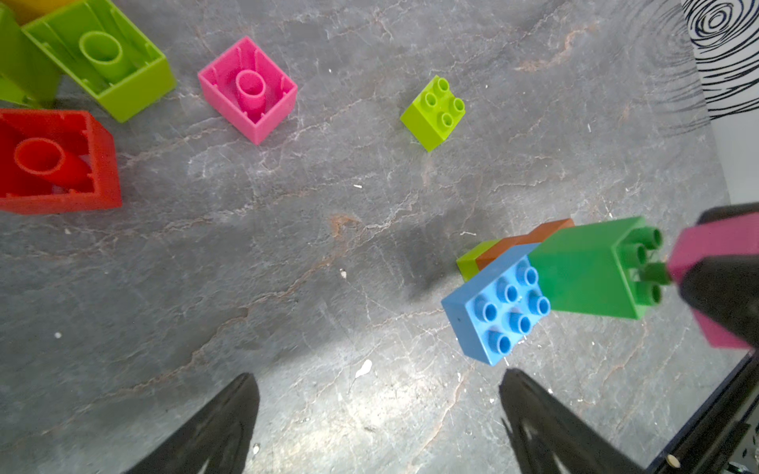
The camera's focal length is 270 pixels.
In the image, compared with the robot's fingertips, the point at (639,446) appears lower.
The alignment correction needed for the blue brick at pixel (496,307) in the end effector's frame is 56 mm to the right and 5 mm up.
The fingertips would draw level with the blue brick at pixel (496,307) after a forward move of 35 mm.
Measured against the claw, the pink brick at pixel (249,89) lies left.
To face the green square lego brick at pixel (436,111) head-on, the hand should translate 40 mm to the right and 79 mm up.
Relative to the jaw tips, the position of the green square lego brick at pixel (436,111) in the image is higher.
